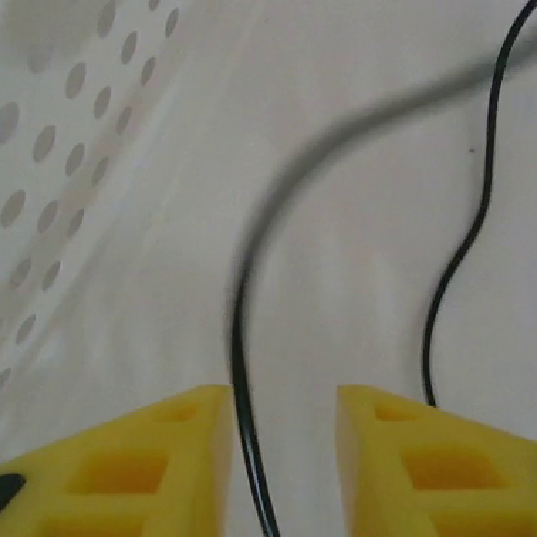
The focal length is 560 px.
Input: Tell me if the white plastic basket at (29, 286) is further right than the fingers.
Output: no
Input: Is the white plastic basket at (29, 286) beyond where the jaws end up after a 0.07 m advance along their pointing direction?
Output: no
